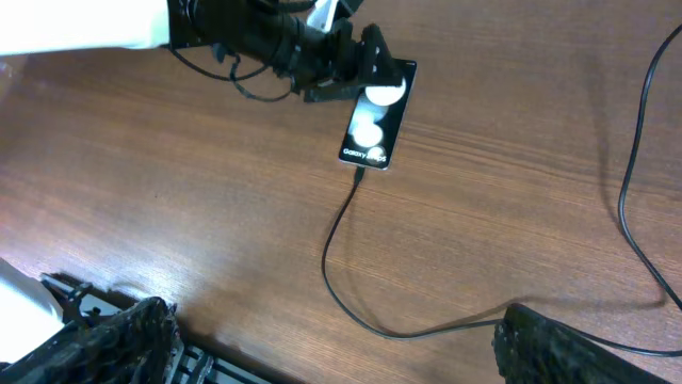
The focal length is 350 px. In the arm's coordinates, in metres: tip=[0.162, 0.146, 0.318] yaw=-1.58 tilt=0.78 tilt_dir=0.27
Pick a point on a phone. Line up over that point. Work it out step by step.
Phone: pixel (370, 139)
Going straight down, the gripper lands at: (414, 306)
Offset right in the picture ≈ -0.046 m
Offset up in the picture ≈ 0.216 m
Picture right, in the arm's axes = (cos(yaw), sin(yaw)) = (cos(-1.58), sin(-1.58)) = (-0.009, -1.000)
Picture up, in the arm's axes = (-sin(yaw), cos(yaw)) = (1.000, -0.009)
Move = offset right * picture right + offset up * picture up = -0.046 * (-0.009, -1.000) + 0.216 * (1.000, -0.009) = (0.216, 0.044) m
Target = tip + move = (0.162, 0.146) + (0.216, 0.044) = (0.378, 0.190) m
Length of the move = sqrt(0.216^2 + 0.044^2) = 0.220 m
Already lined up (within 0.02 m)? 0.220 >= 0.02, so no
